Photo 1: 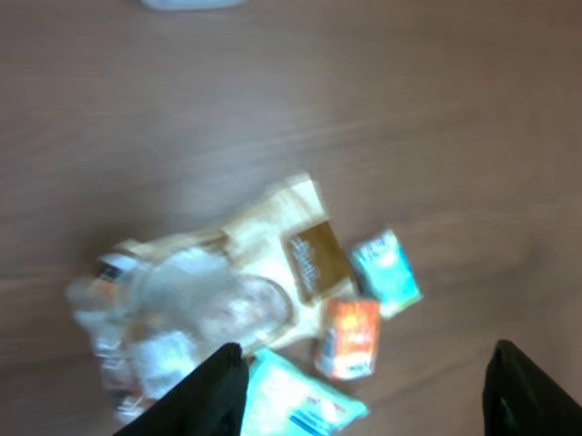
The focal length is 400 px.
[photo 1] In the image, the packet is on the right.
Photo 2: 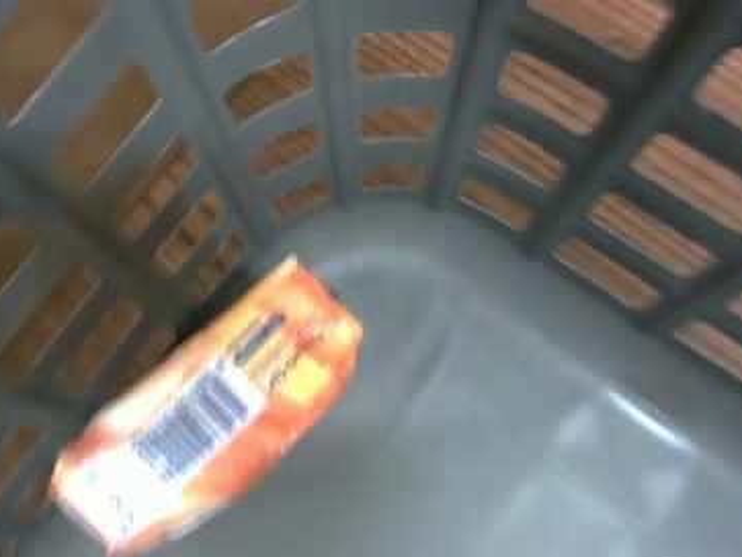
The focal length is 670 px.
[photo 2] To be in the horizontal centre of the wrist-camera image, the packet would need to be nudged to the right.
